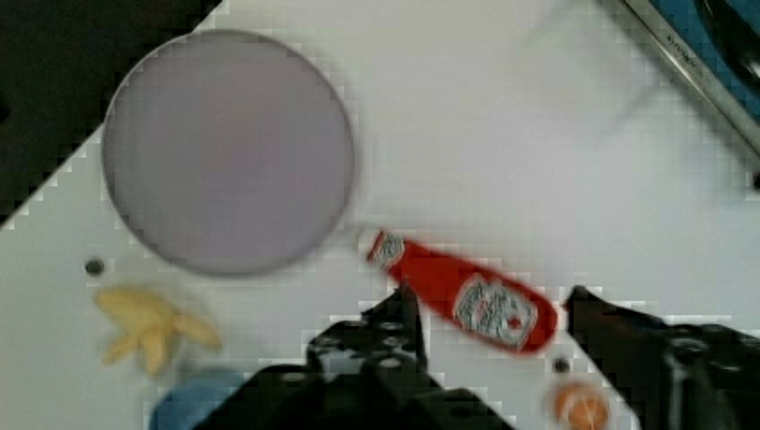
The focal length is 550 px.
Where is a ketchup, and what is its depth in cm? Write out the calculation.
Pixel: (461, 291)
Edge pixels: (374, 247), (550, 336)
Apparent span = sqrt((550 - 374)**2 + (336 - 247)**2) = 197 px
True span ~ 18.2 cm
Distance from the camera = focal length * true span / apparent span = 550 * 18.2 / 197 = 50.8 cm
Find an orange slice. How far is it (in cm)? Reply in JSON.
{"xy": [579, 405], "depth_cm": 53.7}
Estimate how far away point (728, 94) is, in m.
0.52
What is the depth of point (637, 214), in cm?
55.1
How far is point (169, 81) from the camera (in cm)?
50.7
